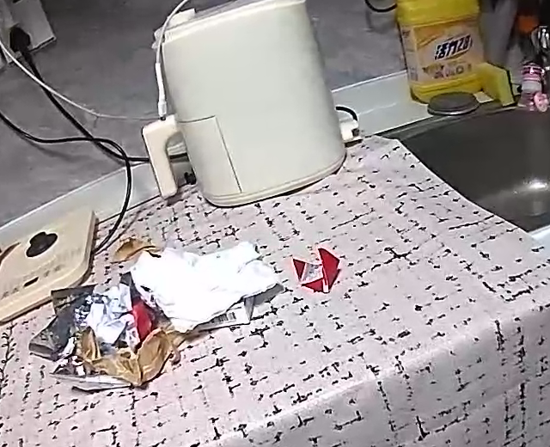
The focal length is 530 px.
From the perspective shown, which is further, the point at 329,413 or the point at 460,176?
the point at 460,176

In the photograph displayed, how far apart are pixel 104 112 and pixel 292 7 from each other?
37.8cm

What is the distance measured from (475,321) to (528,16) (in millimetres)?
703

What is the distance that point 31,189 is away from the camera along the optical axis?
84.5 centimetres

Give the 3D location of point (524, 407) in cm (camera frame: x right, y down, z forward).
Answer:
(24.4, 17.5, 45.2)

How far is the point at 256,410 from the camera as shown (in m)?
0.395

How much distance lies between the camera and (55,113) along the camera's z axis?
0.807 m

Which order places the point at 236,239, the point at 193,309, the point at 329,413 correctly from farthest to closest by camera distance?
the point at 236,239, the point at 193,309, the point at 329,413

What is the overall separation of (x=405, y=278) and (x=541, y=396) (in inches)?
7.24

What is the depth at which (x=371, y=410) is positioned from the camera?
1.306 ft

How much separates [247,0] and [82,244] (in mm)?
396

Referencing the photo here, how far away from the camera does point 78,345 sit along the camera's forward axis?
486 millimetres

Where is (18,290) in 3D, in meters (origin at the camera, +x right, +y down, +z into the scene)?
(-0.357, 0.077, 0.669)

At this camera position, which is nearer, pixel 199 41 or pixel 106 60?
pixel 199 41

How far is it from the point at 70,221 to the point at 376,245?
512mm

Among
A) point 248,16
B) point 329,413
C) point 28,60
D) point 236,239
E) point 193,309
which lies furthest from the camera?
point 28,60

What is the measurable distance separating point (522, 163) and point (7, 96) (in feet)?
2.798

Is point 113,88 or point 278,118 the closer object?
point 278,118

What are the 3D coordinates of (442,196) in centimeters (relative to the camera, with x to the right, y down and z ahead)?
(19.2, -3.5, 59.3)

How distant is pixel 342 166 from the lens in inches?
28.17

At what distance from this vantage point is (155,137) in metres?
0.730

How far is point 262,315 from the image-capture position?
1.640 ft

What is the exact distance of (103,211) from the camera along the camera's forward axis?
86.3 centimetres
